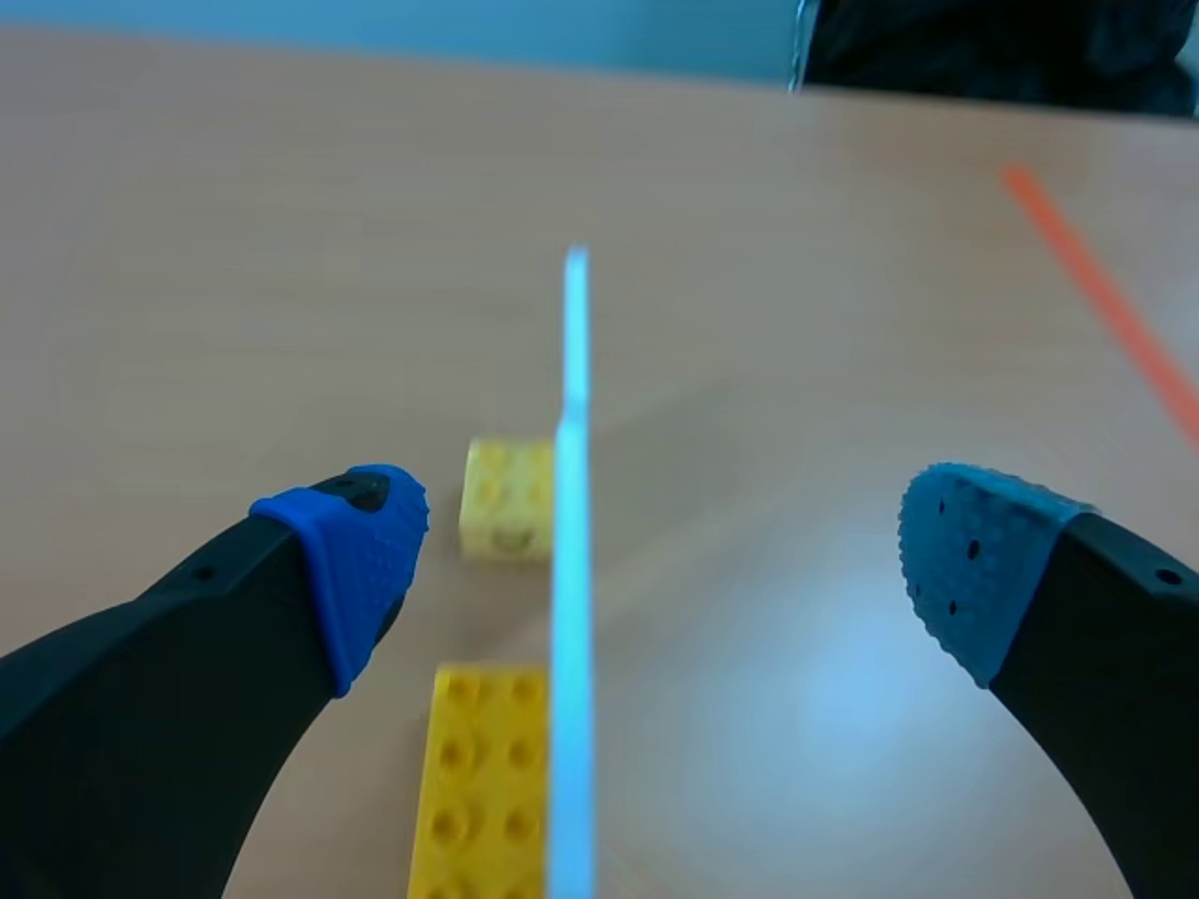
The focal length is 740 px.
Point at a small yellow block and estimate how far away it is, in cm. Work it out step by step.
Location: (480, 819)
Endpoints: (422, 782), (546, 782)
Size in pixels = 546 - 422 = 124 px
Real size ≈ 2.8 cm
Depth = focal length * real size / size in pixels = 740 * 2.8 / 124 = 16.7 cm
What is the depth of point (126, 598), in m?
0.220
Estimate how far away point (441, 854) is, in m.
0.159
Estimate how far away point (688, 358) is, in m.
0.303
